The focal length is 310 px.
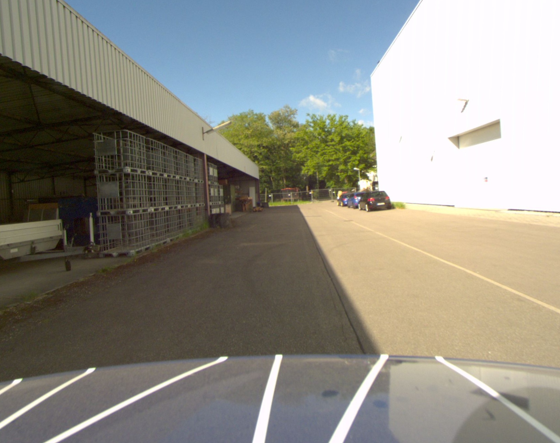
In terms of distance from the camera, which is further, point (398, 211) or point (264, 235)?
point (398, 211)

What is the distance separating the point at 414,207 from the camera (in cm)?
2284

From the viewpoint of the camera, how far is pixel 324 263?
7568 mm

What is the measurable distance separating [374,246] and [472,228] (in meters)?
4.52

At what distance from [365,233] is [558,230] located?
231 inches

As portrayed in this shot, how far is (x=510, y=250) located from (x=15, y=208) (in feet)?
88.8

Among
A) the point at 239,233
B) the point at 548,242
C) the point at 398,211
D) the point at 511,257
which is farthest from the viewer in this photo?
the point at 398,211

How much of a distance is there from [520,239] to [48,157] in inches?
910

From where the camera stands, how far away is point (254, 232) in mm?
14590

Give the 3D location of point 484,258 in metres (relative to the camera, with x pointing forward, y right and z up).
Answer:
(7.16, 4.64, -0.82)

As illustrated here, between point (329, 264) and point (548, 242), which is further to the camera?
point (548, 242)

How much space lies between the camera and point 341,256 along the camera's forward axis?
27.3 ft

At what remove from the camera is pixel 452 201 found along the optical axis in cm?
1952

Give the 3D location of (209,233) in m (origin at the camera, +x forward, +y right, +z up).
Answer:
(14.55, -3.25, -0.53)

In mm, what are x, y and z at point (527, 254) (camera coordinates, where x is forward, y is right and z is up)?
(7115, 5595, -714)

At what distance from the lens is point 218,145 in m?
18.8

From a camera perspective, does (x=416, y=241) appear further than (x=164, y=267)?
Yes

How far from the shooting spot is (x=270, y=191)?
2105 inches

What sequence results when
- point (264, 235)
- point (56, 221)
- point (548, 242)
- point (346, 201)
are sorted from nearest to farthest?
point (548, 242) < point (56, 221) < point (264, 235) < point (346, 201)

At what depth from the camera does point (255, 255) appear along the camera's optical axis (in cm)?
895

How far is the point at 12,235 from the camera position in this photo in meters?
6.64

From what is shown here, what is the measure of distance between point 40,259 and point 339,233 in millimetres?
9696

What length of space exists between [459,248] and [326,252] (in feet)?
11.6
